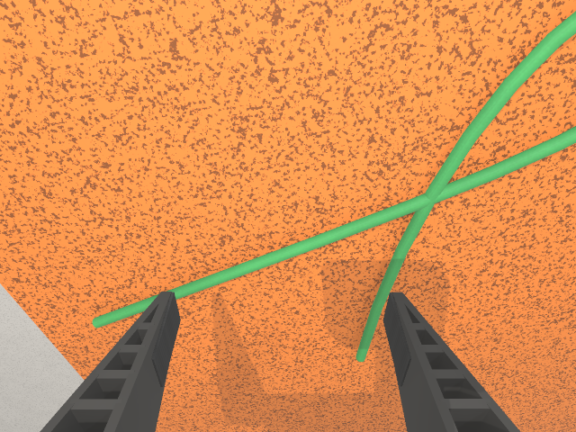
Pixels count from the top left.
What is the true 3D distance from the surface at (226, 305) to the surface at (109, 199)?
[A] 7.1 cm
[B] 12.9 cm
[A]
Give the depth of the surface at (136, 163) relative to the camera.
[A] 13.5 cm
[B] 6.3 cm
[A]
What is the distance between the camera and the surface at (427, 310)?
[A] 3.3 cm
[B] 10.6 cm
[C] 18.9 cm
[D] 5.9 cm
[C]
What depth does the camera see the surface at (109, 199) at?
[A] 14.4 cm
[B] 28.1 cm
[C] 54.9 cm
[A]
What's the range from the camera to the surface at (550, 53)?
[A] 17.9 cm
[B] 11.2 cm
[B]
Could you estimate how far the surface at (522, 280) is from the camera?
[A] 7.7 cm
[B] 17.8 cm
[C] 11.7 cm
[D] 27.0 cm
[B]
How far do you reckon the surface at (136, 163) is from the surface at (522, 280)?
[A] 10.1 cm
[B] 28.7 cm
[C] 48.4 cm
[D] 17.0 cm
[D]
